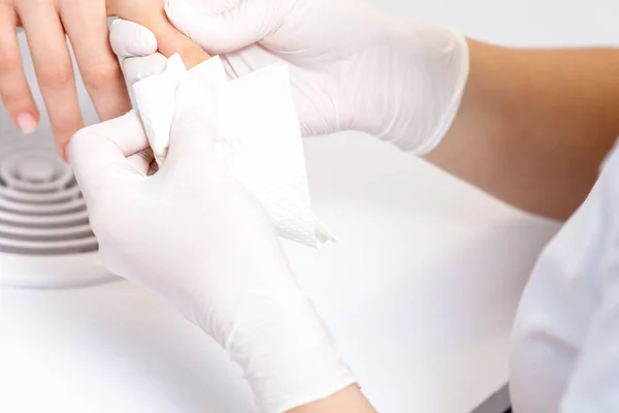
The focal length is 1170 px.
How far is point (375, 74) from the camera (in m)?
0.706
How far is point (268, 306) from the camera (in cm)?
52.9
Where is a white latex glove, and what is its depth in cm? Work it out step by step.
Location: (204, 251)
Endpoints: (105, 124), (322, 396)
Span in pixels = sqrt((322 - 105)^2 + (396 - 124)^2) = 348 px
True span ≈ 16.1 cm
Distance = focal length * true span / span in pixels = 1170 * 16.1 / 348 = 54.1 cm
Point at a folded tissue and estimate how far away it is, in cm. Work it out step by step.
Location: (245, 137)
Endpoints: (168, 63), (333, 239)
Span in pixels = sqrt((333 - 168)^2 + (239 - 63)^2) = 241 px
True span ≈ 11.9 cm
Distance = focal length * true span / span in pixels = 1170 * 11.9 / 241 = 57.8 cm
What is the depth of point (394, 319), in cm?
63.4
